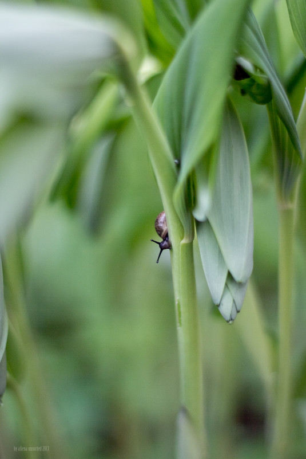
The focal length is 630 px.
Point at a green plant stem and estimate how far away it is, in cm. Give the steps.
Pixel: (178, 259)
Endpoints: (129, 70), (203, 456)
Size in pixels = sqrt((203 - 129)**2 + (456 - 70)**2) = 393 px
Real size ~ 11.6 cm
Distance = focal length * real size / size in pixels = 630 * 11.6 / 393 = 18.6 cm
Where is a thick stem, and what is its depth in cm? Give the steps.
Pixel: (190, 345)
Endpoints: (183, 242), (202, 455)
Size in pixels = sqrt((202 - 183)**2 + (455 - 242)**2) = 214 px
Real size ~ 6.5 cm
Distance = focal length * real size / size in pixels = 630 * 6.5 / 214 = 19.1 cm
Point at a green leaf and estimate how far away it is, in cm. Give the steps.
Pixel: (229, 222)
Endpoints: (226, 320), (231, 103)
Size in pixels = sqrt((231 - 226)**2 + (320 - 103)**2) = 217 px
Real size ~ 6.1 cm
Distance = focal length * real size / size in pixels = 630 * 6.1 / 217 = 17.7 cm
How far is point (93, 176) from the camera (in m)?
0.267
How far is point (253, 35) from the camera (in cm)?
17.9
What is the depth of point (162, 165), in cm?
17.8
